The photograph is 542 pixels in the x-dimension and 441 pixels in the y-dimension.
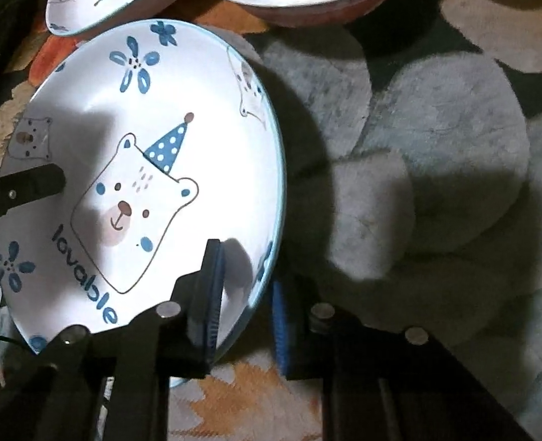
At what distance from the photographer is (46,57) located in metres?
0.21

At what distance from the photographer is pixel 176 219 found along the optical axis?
0.14 metres

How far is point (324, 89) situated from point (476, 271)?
111 millimetres

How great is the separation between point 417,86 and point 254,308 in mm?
122

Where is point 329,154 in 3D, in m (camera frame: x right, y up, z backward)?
(0.027, 0.029, -0.136)

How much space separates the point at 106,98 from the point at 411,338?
19.1 centimetres

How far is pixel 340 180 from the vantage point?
0.440 ft

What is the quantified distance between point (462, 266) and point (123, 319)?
0.538 feet

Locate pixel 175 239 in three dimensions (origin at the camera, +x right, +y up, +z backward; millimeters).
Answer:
(-44, -9, -139)

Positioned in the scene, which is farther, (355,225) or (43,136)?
(43,136)

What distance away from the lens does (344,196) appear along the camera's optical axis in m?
0.13

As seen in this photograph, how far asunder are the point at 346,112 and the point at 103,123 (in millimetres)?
138

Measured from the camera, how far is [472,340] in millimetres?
112

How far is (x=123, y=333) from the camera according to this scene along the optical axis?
69 millimetres

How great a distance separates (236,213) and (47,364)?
3.62 inches

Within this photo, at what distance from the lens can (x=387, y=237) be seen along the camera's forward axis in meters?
0.13

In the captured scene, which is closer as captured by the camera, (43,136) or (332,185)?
(332,185)

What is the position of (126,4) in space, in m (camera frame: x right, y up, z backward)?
(-0.081, 0.121, -0.129)

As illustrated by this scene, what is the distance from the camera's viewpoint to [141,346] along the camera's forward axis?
66 mm

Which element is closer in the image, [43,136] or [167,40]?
[167,40]

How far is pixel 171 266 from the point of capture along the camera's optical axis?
138 millimetres
